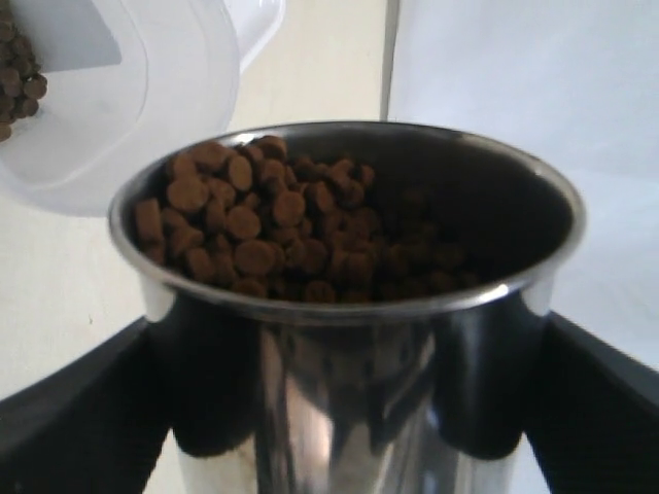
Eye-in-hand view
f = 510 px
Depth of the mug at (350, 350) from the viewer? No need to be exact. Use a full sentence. The mug at (350, 350) appears at a camera distance of 7 centimetres.
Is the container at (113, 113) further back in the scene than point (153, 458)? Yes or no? Yes.
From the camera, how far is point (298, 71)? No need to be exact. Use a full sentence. The camera sees point (298, 71) at a depth of 43 centimetres.
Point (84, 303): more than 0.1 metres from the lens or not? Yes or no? Yes.
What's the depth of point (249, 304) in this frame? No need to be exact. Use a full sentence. Relative to the camera, point (249, 304) sits at a depth of 7 centimetres.
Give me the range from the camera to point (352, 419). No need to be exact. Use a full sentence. In this image, the depth of point (352, 419) is roughly 8 centimetres.
